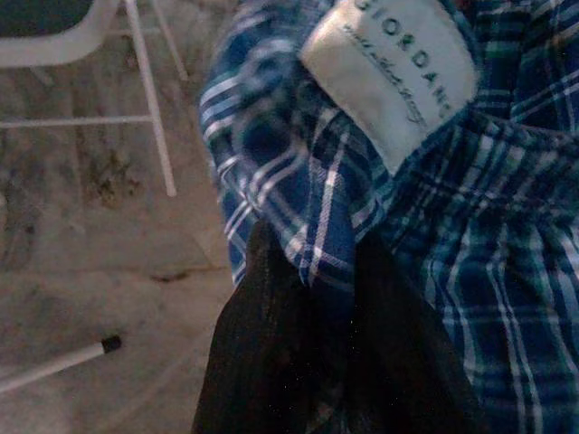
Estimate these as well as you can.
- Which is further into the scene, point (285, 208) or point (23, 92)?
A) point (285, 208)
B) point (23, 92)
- B
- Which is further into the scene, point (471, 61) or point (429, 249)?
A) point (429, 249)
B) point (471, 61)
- A
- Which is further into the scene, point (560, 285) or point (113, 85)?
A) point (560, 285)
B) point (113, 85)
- B
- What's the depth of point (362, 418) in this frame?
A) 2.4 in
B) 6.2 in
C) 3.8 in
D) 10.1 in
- A
